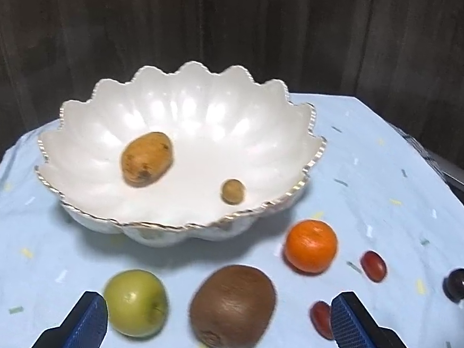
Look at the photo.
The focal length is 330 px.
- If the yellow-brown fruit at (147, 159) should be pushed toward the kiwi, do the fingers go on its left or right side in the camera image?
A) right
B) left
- B)
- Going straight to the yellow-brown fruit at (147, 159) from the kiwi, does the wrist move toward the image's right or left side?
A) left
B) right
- A)
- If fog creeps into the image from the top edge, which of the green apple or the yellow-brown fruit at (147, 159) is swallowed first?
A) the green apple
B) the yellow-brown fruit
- B)
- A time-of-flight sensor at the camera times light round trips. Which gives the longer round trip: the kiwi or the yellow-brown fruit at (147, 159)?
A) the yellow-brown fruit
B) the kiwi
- A)
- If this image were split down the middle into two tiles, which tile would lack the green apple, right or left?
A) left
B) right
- B)
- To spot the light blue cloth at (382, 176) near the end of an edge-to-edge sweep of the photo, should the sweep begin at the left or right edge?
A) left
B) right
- A)
